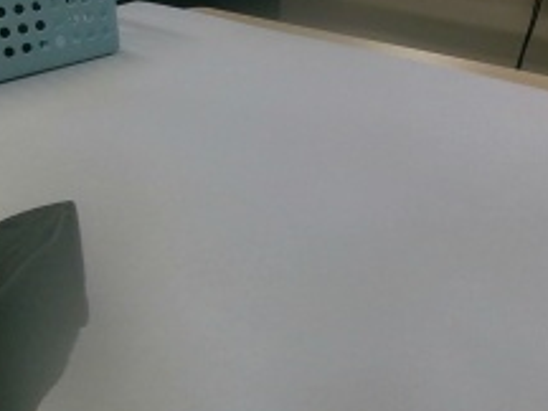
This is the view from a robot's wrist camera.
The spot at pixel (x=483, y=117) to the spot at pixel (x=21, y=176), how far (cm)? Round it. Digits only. 30
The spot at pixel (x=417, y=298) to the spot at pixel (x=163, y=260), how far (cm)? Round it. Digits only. 11
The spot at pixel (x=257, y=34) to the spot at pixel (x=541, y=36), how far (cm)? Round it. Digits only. 114
